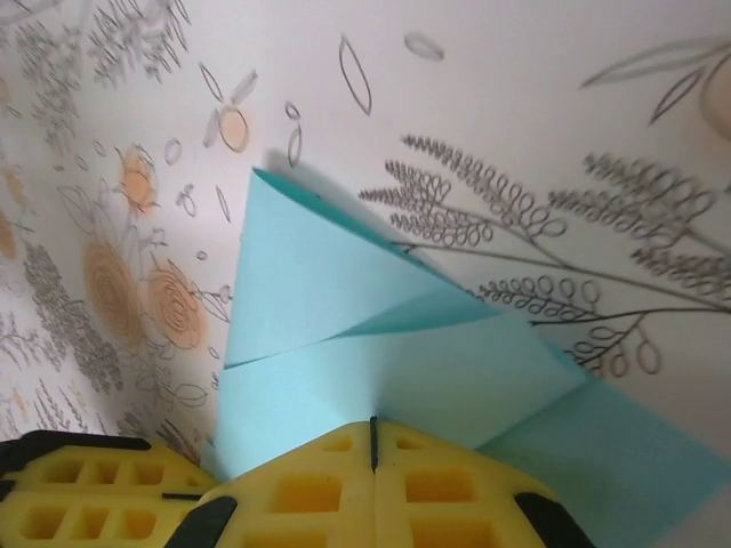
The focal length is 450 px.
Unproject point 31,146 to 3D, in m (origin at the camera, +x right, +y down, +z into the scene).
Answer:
(-0.127, -0.048, 0.166)

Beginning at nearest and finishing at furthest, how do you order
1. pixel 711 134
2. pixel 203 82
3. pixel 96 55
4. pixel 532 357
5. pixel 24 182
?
pixel 711 134 < pixel 532 357 < pixel 203 82 < pixel 96 55 < pixel 24 182

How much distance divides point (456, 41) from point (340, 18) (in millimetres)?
22

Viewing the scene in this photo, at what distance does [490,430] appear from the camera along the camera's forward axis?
0.258 feet

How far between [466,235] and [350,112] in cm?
3.0

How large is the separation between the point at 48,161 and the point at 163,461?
11.5cm

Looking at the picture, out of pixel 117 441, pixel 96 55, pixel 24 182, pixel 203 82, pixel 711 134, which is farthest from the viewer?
pixel 24 182

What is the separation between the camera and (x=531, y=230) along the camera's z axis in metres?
0.066

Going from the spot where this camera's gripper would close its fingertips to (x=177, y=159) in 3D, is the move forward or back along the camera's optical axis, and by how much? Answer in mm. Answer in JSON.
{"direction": "forward", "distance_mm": 20}

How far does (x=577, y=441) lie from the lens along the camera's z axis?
0.071 meters

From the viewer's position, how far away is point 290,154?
90 millimetres

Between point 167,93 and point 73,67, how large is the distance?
0.048 m

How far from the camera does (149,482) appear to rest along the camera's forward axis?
150 mm

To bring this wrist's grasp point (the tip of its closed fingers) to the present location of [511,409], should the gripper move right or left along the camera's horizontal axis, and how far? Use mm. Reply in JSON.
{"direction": "right", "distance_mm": 23}

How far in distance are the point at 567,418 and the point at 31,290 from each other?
0.799 ft

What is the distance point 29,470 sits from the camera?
0.134 meters

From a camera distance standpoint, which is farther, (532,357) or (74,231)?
(74,231)

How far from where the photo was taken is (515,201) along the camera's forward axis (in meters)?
0.067

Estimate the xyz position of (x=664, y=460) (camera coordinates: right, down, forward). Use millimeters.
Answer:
(43, 27, 64)

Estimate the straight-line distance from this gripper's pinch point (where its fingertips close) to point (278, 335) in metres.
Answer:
0.034

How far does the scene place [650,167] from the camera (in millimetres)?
55

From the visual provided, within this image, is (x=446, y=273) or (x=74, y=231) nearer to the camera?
(x=446, y=273)

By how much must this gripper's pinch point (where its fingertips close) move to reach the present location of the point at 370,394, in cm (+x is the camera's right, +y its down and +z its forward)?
(-0.1, -1.1, -0.1)

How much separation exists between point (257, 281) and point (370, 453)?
0.164 ft

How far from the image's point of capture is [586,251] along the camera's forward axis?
6.3cm

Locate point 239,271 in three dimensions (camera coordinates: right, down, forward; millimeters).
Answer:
(-32, -1, 111)
